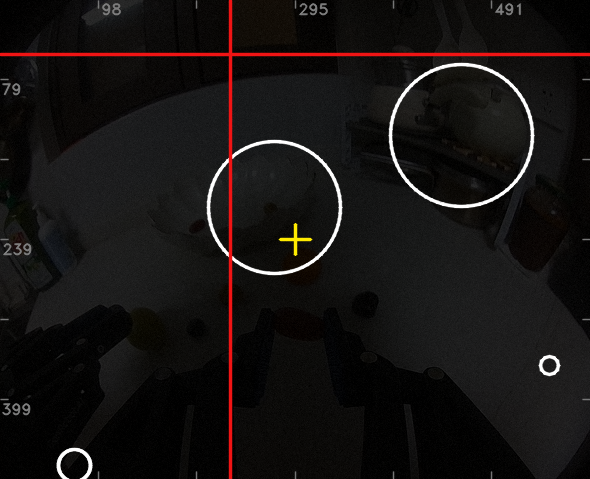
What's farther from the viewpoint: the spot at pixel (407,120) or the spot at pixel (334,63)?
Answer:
the spot at pixel (334,63)
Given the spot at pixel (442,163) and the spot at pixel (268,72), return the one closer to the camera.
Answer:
the spot at pixel (442,163)
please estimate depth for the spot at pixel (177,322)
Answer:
approx. 232mm
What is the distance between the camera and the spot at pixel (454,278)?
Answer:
approx. 246mm
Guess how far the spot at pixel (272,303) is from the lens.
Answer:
approx. 248mm
